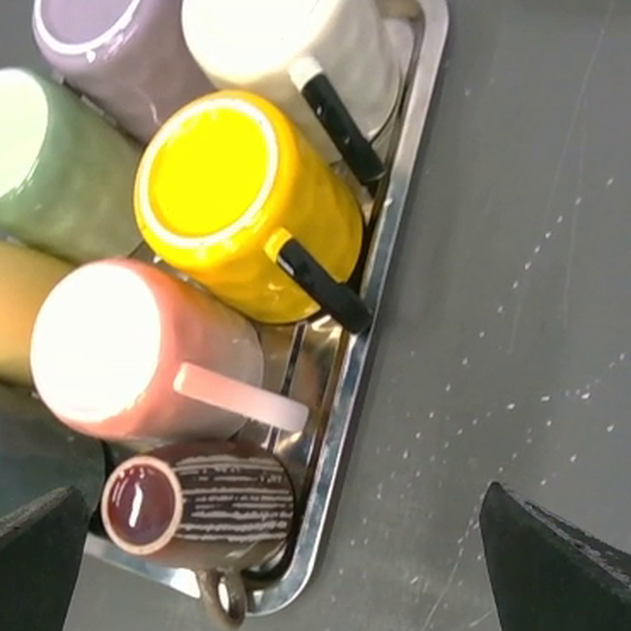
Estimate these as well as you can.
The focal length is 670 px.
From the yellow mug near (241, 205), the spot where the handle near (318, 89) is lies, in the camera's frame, 3cm right, 5cm up and 1cm forward.
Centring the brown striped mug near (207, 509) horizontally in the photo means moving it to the right.
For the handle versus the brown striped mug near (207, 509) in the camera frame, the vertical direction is up.
